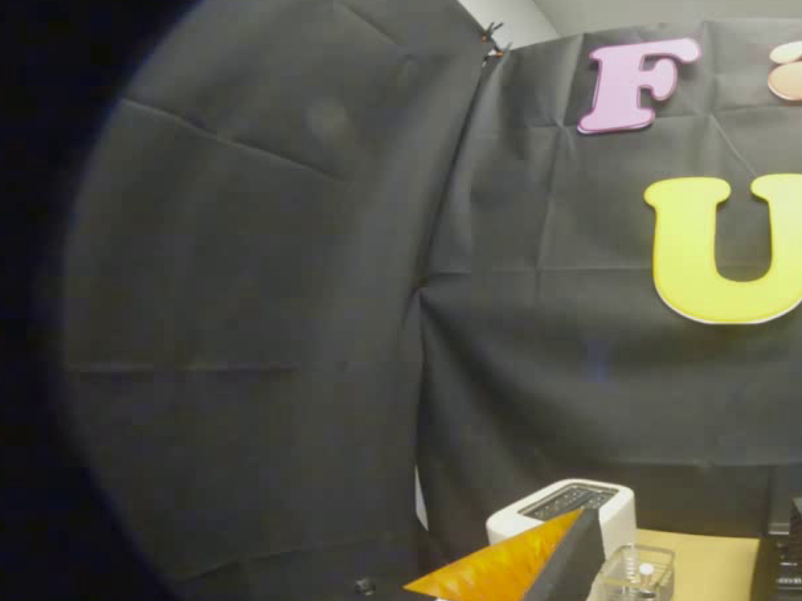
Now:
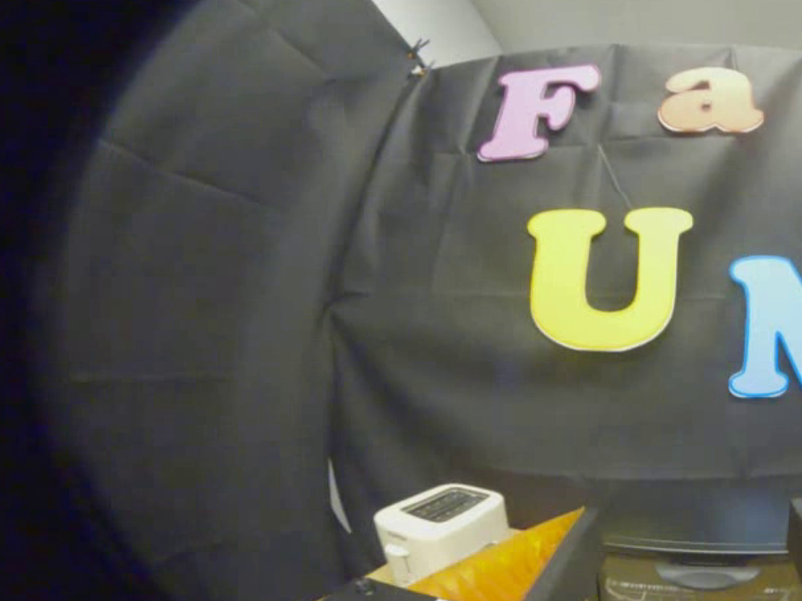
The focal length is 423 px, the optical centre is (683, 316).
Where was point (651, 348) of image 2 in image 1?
[788, 320]
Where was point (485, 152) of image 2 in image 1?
[586, 124]
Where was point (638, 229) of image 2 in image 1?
[766, 196]
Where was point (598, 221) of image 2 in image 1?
[723, 189]
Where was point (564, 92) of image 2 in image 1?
[664, 64]
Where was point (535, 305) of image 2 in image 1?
[659, 277]
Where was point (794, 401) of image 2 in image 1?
out of view
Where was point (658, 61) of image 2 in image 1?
[754, 35]
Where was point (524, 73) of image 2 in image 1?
[617, 47]
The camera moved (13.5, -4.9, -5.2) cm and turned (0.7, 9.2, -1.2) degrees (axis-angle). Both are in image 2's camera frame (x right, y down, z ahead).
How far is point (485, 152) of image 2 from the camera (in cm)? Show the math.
Same point in image 1: (586, 124)
Lens distortion: too large to triangulate
Depth by eye ≈ 94.7 cm
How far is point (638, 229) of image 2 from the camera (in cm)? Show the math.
Same point in image 1: (766, 196)
Lens distortion: too large to triangulate
Depth by eye ≈ 88.1 cm
